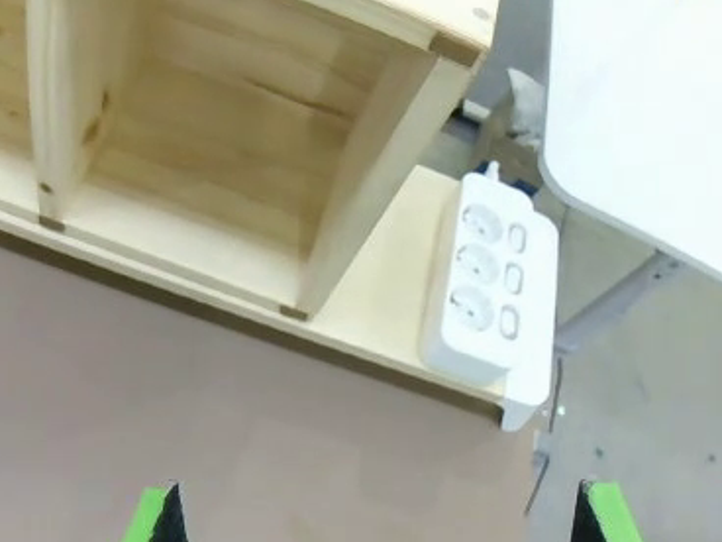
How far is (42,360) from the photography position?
494mm

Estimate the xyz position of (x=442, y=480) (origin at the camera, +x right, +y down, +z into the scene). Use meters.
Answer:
(0.066, 0.168, 0.555)

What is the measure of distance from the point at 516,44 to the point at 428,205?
1960 millimetres

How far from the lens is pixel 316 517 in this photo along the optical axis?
1.663ft

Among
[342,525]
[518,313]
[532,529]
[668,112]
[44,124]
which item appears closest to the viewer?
[44,124]

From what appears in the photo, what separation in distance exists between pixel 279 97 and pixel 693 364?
5.912 feet

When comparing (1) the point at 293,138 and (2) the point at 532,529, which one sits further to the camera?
(2) the point at 532,529

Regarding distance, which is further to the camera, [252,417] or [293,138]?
[293,138]

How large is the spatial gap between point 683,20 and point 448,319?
36.71 inches

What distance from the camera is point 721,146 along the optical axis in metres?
0.965

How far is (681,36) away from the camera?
1092mm

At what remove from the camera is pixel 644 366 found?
189.5 cm

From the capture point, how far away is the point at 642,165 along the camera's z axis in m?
0.865

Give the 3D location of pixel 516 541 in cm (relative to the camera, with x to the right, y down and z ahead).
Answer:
(12.9, 22.2, 55.0)

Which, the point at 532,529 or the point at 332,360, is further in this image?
the point at 532,529

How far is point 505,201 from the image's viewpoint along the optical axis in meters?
0.605

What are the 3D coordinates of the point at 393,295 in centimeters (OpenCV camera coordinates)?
(2.6, 1.9, 56.5)

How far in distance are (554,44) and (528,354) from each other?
0.550 m

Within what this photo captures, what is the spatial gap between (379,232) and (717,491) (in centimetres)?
167.8

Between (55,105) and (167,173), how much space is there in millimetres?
149

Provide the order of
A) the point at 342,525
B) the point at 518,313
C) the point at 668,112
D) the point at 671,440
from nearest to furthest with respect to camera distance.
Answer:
the point at 342,525
the point at 518,313
the point at 668,112
the point at 671,440

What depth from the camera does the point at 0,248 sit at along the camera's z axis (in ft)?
1.712

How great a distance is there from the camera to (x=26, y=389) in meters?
0.479
